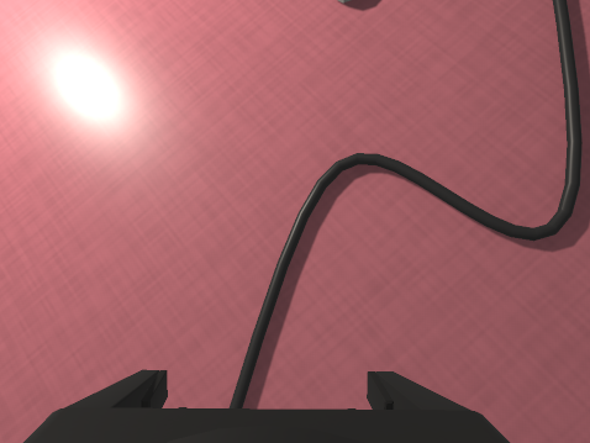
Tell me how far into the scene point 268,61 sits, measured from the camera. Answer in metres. 0.311
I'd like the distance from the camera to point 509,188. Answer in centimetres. 26.5
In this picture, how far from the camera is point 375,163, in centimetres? 27.4
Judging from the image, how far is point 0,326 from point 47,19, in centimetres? 23.7
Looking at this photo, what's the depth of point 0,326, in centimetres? 27.5
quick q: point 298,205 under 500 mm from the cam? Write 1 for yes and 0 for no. 1
